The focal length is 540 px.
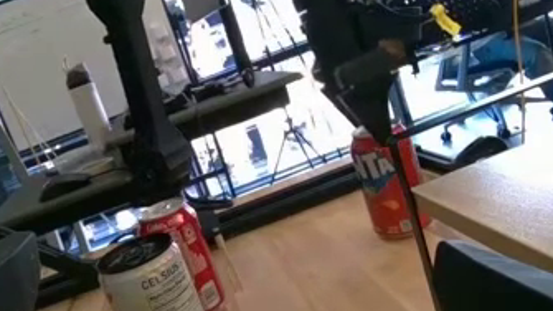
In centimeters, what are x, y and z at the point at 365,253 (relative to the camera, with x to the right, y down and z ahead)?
(9.4, 10.7, 60.3)

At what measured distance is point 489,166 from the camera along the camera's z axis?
331 mm

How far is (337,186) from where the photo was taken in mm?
814

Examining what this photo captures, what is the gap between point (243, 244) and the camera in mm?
739

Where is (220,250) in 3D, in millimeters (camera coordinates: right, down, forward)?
(-79, 130, 735)

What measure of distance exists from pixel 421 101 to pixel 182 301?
3.576 m

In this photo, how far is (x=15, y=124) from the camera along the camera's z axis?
3288mm

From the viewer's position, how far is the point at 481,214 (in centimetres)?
27.5

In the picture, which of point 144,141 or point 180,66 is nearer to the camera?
point 144,141

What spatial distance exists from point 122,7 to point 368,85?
33.3cm

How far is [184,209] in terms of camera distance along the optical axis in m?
0.564

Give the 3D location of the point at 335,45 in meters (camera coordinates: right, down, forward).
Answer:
(0.056, -0.108, 0.547)

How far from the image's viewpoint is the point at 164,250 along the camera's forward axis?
0.335 metres

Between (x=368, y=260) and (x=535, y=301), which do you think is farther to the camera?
(x=368, y=260)

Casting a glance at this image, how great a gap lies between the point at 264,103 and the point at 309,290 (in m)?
0.704

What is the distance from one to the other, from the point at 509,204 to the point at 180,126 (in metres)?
0.962

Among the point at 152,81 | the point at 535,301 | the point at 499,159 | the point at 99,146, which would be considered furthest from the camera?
the point at 99,146

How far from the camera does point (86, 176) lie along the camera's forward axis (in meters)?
1.209

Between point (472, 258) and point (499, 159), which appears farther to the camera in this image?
point (499, 159)

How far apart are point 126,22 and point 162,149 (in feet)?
0.561

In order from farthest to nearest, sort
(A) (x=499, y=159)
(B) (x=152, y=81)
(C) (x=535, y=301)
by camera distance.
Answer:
1. (B) (x=152, y=81)
2. (A) (x=499, y=159)
3. (C) (x=535, y=301)

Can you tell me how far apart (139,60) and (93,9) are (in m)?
0.087

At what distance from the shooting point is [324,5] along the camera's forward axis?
54.5 centimetres
